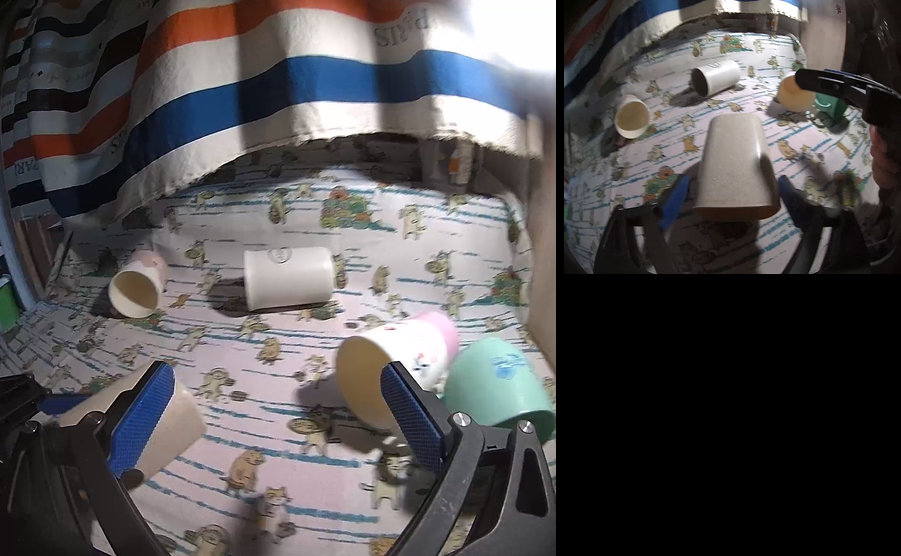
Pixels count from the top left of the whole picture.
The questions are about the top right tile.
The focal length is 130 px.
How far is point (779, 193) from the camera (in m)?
0.092
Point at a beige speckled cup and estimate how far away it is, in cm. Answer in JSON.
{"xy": [735, 166], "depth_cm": 9.4}
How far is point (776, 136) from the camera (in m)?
0.202
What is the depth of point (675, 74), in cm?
30.0
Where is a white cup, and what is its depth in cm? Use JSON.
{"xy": [715, 79], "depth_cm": 26.6}
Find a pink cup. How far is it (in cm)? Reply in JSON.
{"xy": [631, 118], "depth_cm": 22.7}
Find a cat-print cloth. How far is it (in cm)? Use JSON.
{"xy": [806, 151], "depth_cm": 17.5}
